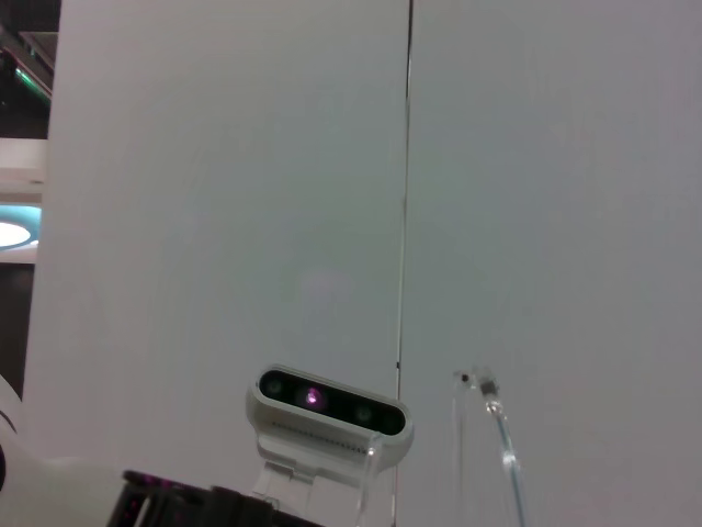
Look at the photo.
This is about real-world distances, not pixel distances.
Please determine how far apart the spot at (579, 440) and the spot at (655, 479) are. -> 0.085m.
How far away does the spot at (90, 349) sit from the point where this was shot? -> 0.724m.
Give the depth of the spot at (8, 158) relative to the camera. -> 4.206m.
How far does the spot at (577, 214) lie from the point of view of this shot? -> 0.732m.
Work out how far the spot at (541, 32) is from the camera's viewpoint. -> 0.751m.
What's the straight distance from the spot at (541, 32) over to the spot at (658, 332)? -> 0.354m.
